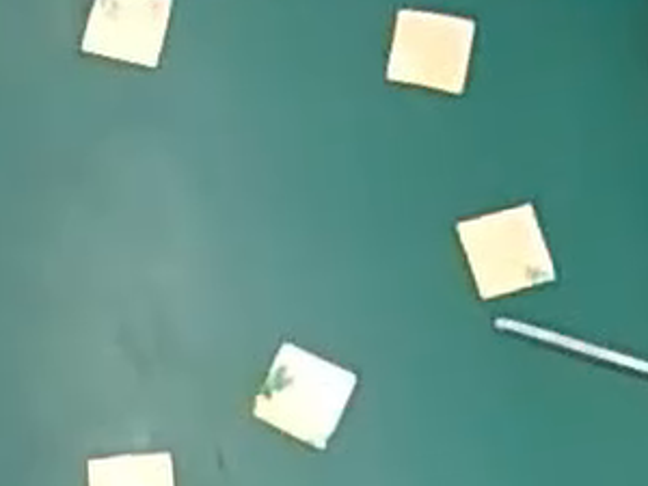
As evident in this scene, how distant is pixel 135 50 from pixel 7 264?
5.0cm

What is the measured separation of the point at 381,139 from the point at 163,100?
4.4 centimetres

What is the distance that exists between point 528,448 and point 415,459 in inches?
0.83

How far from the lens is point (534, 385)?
1.054ft

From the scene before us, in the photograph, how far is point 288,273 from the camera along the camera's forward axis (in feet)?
1.06

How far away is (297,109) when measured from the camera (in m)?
0.33

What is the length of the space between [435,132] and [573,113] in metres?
0.03

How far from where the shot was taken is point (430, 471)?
0.31 m

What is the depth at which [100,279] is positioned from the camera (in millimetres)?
316

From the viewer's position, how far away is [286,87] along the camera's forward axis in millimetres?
332

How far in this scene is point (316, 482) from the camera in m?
0.31

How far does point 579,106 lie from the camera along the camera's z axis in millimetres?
334

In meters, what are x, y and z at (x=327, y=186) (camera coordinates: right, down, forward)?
(0.001, -0.011, 0.329)

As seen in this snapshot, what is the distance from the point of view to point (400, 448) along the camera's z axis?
0.32 meters

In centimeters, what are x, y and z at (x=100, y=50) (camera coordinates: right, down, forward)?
(-4.4, -3.8, 32.7)

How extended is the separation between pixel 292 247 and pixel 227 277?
0.046 feet

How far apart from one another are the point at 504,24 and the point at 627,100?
0.03 metres

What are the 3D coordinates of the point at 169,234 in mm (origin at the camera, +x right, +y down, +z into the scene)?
(-30, -2, 321)
